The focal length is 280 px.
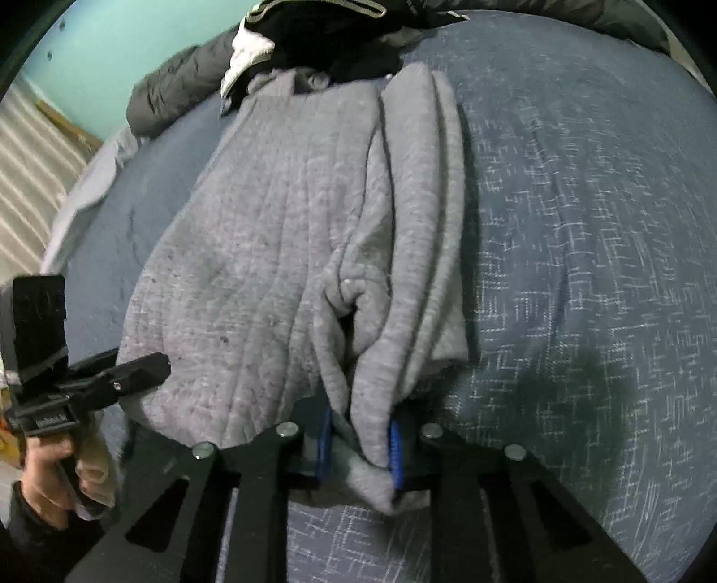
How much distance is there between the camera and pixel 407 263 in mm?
108

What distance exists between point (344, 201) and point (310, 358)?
0.085m

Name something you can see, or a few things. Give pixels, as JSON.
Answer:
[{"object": "teal wall", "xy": [112, 50]}]

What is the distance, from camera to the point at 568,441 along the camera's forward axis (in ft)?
0.311

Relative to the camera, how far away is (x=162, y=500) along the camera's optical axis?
0.141 feet

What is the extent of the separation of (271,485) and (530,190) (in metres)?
0.214

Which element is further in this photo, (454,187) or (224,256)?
(224,256)

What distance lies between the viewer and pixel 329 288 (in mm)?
112

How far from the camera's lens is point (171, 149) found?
0.514m

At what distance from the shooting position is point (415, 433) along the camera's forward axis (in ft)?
0.251

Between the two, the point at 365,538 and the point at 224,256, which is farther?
the point at 224,256

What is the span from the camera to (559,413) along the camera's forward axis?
0.103 meters

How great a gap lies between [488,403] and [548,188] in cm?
15.6

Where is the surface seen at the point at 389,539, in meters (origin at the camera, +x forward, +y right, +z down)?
(0.100, 0.016, 0.117)

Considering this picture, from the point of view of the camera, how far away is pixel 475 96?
21.5 cm

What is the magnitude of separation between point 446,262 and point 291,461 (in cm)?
9.4

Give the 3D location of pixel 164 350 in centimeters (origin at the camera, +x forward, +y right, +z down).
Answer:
(12.2, -10.5, 2.4)

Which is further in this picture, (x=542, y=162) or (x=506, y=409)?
(x=542, y=162)
